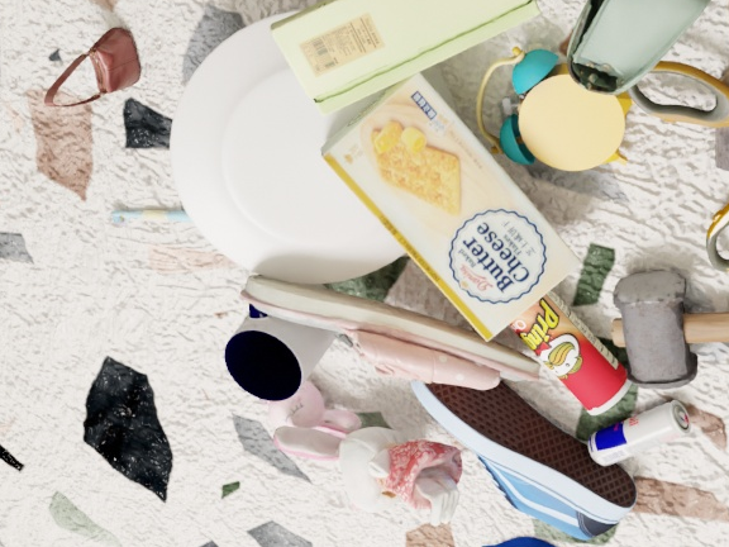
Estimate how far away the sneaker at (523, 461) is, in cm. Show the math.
Opposite edges: (411, 384), (613, 528)
Real size parallel to the image plane: about 23.3 cm
Size in pixels = sqrt((613 - 411)^2 + (528 - 384)^2) = 248 px
Focal length: about 1160 px
Depth = focal length * real size / size in pixels = 1160 * 23.3 / 248 = 109.0 cm
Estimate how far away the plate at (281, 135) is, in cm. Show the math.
Opposite edges: (245, 26), (335, 283)
Real size parallel to the image plane: about 22.7 cm
Size in pixels = sqrt((335 - 245)^2 + (283 - 26)^2) = 272 px
Depth = focal length * real size / size in pixels = 1160 * 22.7 / 272 = 96.8 cm
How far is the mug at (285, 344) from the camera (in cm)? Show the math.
Opposite edges: (231, 335), (310, 373)
Real size parallel to the image plane: about 8.2 cm
Size in pixels = sqrt((310 - 231)^2 + (373 - 335)^2) = 88 px
Depth = focal length * real size / size in pixels = 1160 * 8.2 / 88 = 108.1 cm
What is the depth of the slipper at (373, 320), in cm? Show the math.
Opposite edges: (244, 288), (540, 365)
Real size parallel to the image plane: about 26.9 cm
Size in pixels = sqrt((540 - 244)^2 + (365 - 288)^2) = 306 px
Depth = focal length * real size / size in pixels = 1160 * 26.9 / 306 = 102.0 cm
